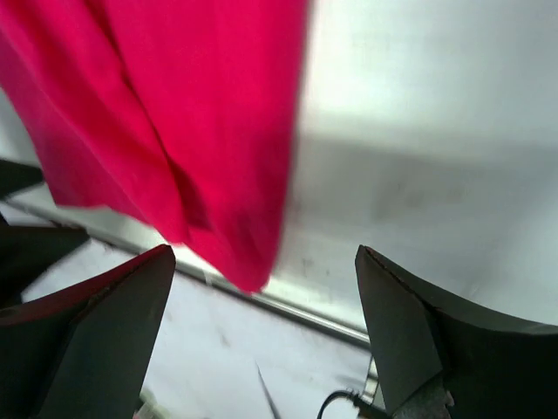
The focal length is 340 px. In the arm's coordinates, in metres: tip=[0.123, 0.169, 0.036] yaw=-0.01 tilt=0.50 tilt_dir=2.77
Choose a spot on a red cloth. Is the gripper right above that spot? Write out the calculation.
Red cloth: pixel (155, 106)
Spot straight below the gripper: (293, 214)
Gap right in the picture: about -0.068 m
Gap up in the picture: about 0.044 m
Picture right, in the arm's axes = (cos(yaw), sin(yaw)) = (cos(-0.01), sin(-0.01)) = (1.000, -0.010)
Picture up, in the arm's axes = (-sin(yaw), cos(yaw)) = (0.010, 1.000)
Move = gap right * picture right + gap up * picture up = -0.068 * (1.000, -0.010) + 0.044 * (0.010, 1.000) = (-0.068, 0.045) m
New position = tip + move = (0.123, 0.169) + (-0.068, 0.045) = (0.055, 0.214) m
Distance to move = sqrt((-0.068)^2 + 0.045^2) = 0.082 m
Lined up (within 0.02 m)? 0.082 >= 0.02, so no
